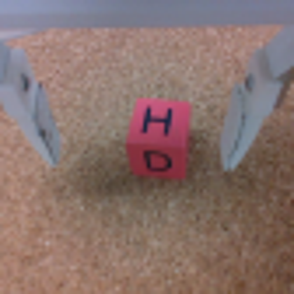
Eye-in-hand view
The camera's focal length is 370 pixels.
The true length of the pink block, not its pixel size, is 4.7 centimetres.
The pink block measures 3.4 centimetres across.
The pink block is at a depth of 20.5 centimetres.
